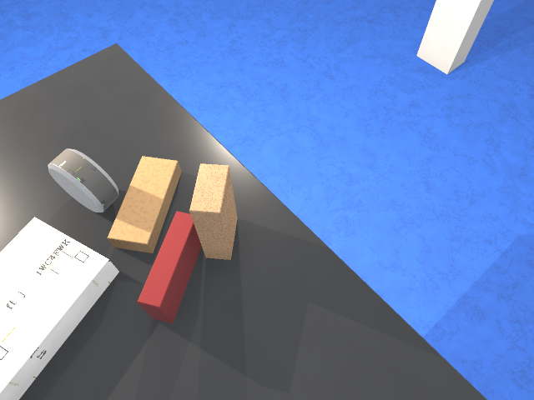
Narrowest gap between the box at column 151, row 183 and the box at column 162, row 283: 3.1 centimeters
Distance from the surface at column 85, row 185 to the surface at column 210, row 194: 16.6 centimeters
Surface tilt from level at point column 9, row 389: 89°
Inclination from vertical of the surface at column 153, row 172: 90°
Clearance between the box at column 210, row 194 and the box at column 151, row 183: 6.2 centimeters
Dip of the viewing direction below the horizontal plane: 58°
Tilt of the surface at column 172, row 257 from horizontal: 0°
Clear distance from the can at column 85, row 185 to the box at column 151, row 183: 0.8 centimeters
